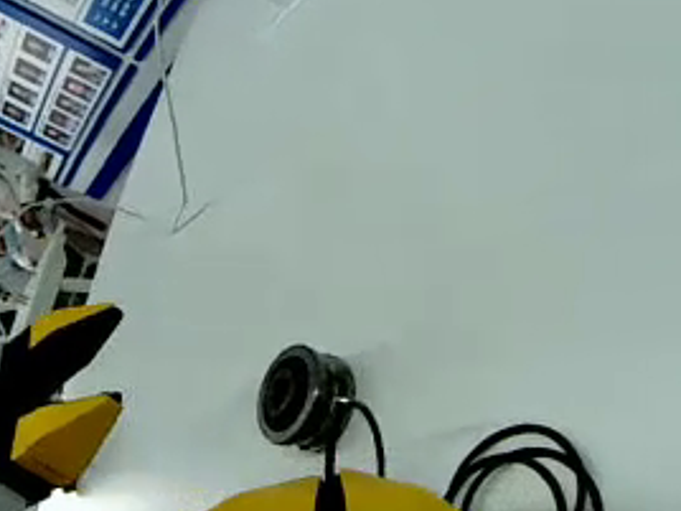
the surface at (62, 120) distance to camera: 299.2 cm
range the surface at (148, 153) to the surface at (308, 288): 62.8 cm
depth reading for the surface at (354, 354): 21.4 cm
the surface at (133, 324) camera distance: 49.0 cm
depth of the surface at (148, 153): 79.4 cm
